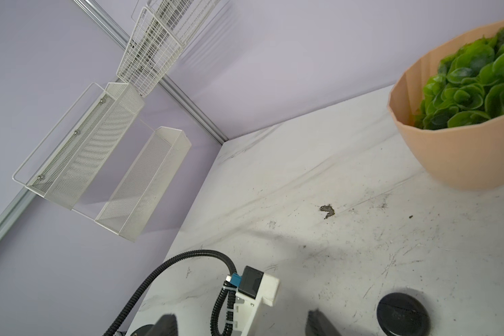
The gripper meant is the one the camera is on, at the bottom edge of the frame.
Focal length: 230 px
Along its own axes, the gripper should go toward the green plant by 246 mm right and 89 mm up.
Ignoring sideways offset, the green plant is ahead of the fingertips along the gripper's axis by 170 mm.
